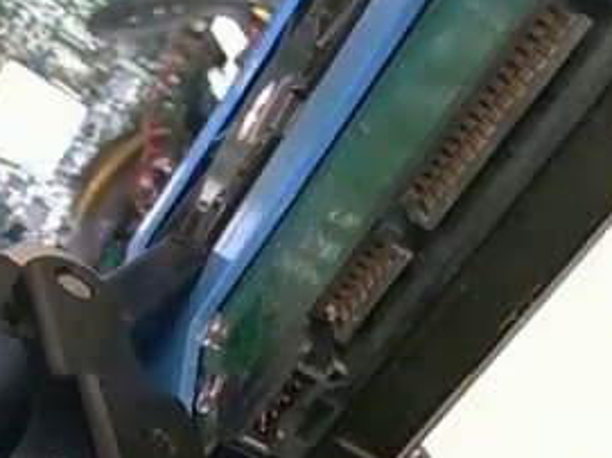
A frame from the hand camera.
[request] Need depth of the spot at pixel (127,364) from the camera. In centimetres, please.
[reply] about 9.9 cm
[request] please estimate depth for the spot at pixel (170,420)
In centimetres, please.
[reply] about 9.2 cm
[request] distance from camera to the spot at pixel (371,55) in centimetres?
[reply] about 12.4 cm
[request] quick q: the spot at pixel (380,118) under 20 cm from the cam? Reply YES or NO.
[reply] YES
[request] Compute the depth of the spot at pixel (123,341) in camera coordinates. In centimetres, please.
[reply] about 10.4 cm
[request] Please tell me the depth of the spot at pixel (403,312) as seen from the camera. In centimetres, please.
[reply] about 10.8 cm
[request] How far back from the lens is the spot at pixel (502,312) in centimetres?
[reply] about 10.7 cm
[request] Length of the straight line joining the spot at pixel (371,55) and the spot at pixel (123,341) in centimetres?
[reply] about 5.1 cm
